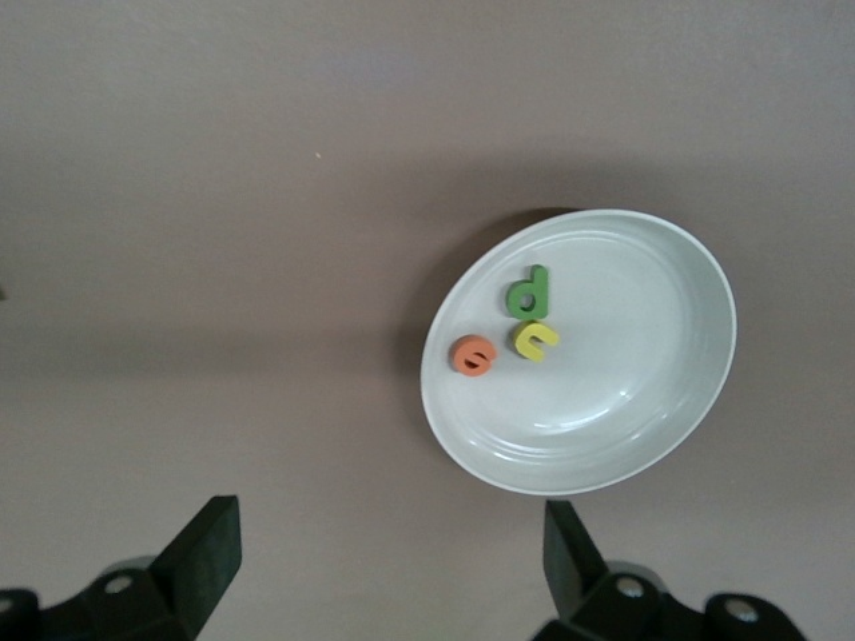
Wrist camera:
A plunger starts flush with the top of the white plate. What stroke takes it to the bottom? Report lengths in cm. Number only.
2.2
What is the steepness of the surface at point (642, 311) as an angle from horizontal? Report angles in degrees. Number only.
3
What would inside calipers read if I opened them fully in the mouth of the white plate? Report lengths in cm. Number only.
19.1
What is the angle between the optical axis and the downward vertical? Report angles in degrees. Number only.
25
